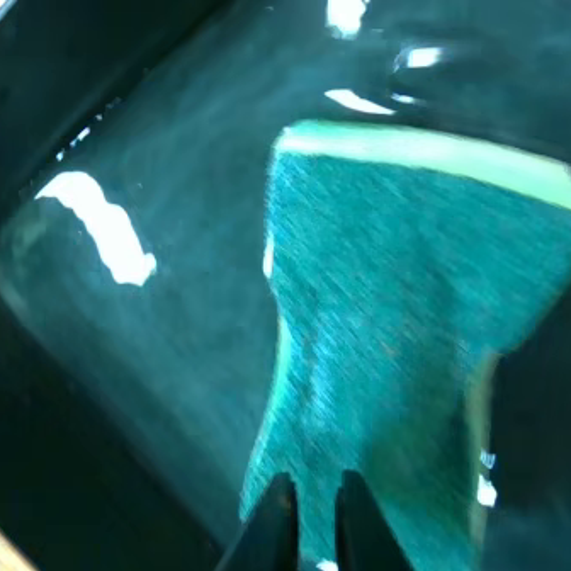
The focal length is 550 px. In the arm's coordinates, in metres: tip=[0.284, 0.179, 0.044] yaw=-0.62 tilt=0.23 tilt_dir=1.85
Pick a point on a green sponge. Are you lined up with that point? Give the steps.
Green sponge: pixel (432, 223)
Where the gripper would land: (331, 447)
Error right in the picture ≈ 0.017 m
Error up in the picture ≈ 0.045 m
Picture right, in the arm's axes = (cos(yaw), sin(yaw)) = (cos(-0.62), sin(-0.62)) = (0.814, -0.581)
Picture up, in the arm's axes = (-sin(yaw), cos(yaw)) = (0.581, 0.814)
Move = error right * picture right + error up * picture up = 0.017 * (0.814, -0.581) + 0.045 * (0.581, 0.814) = (0.040, 0.027) m
Goal = tip + move = (0.284, 0.179) + (0.040, 0.027) = (0.324, 0.206) m
Length of the move = sqrt(0.040^2 + 0.027^2) = 0.048 m
Lined up (within 0.02 m)? 0.048 >= 0.02, so no
